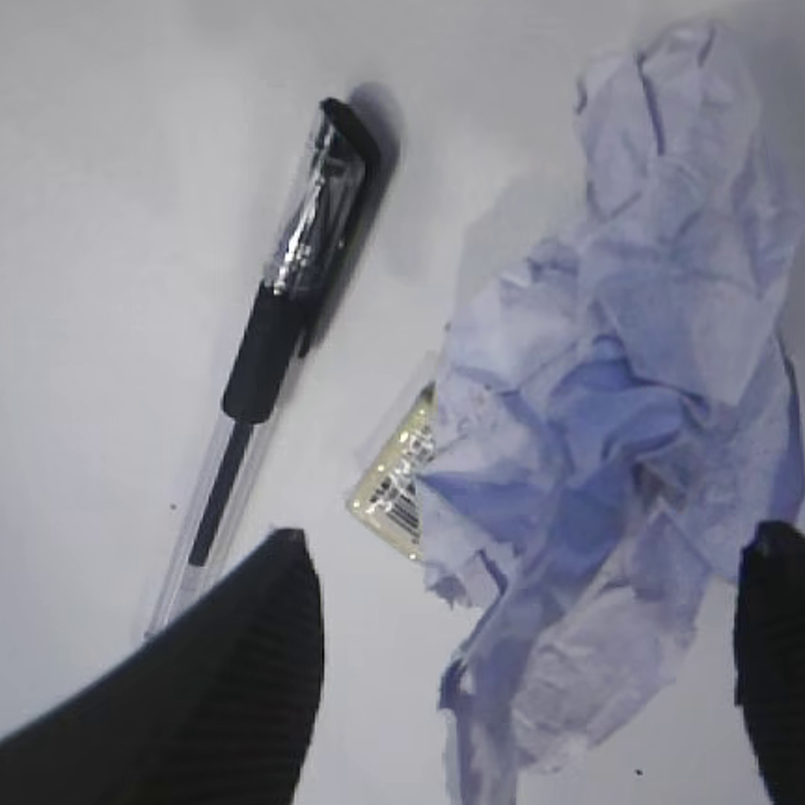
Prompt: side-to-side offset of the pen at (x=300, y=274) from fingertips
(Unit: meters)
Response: Looks like 0.042 m left.

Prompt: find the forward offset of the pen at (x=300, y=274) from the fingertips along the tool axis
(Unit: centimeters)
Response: About 6.9 cm along the axis.

